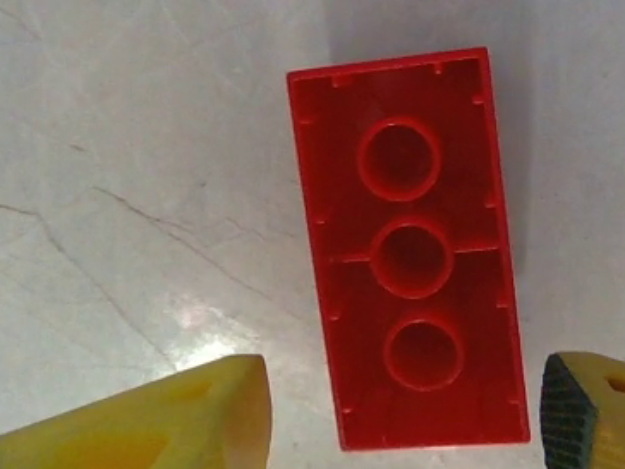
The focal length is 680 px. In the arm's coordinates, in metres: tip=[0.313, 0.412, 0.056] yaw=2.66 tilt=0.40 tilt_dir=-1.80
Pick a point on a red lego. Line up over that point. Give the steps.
Red lego: at (414, 246)
Spot straight below the gripper: (416, 343)
Gap right in the image: about 0.000 m
Gap up in the image: about 0.016 m
Image right, in the arm's axes = (cos(yaw), sin(yaw)) = (cos(2.66), sin(2.66)) = (-0.886, 0.463)
Image up, in the arm's axes = (-sin(yaw), cos(yaw)) = (-0.463, -0.886)
Move = gap right * image right + gap up * image up = 0.000 * (-0.886, 0.463) + 0.016 * (-0.463, -0.886) = (-0.007, -0.014) m
New position = tip + move = (0.313, 0.412) + (-0.007, -0.014) = (0.306, 0.398) m
Distance to move = sqrt((-0.007)^2 + (-0.014)^2) = 0.016 m
Lined up to begin with (within 0.02 m)? 0.016 < 0.02, so yes
